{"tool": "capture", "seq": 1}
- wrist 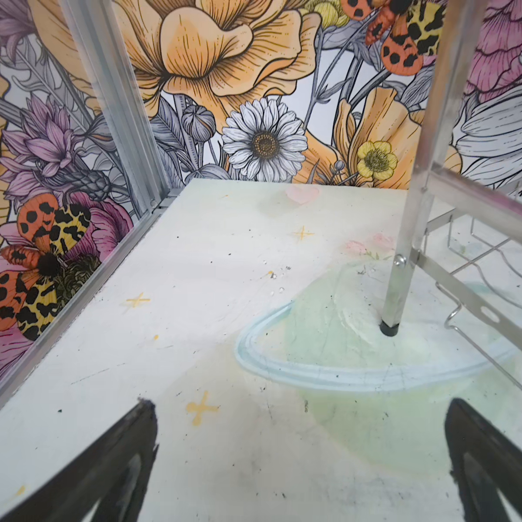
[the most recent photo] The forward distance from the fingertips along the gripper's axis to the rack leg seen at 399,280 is 13.0 centimeters.
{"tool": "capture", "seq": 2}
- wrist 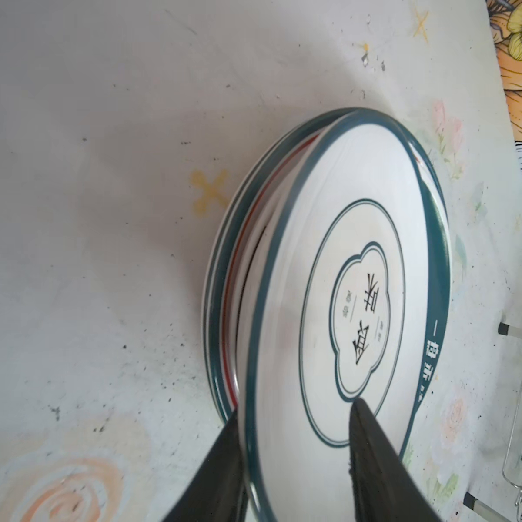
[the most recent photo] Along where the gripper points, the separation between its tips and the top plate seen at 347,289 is 7.3 centimeters.
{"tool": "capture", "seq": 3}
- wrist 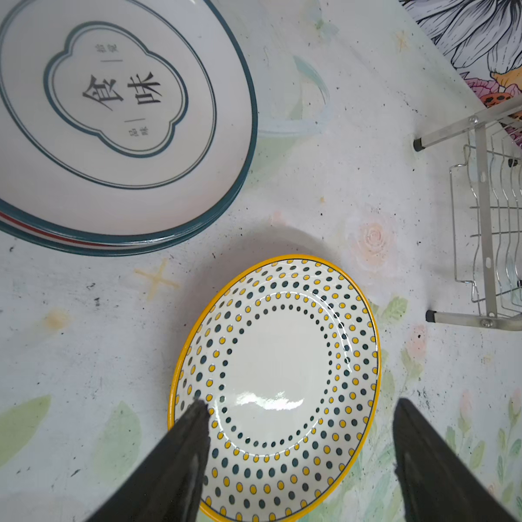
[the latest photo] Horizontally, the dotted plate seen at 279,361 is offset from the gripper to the left.
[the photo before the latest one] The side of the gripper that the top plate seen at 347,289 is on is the right.
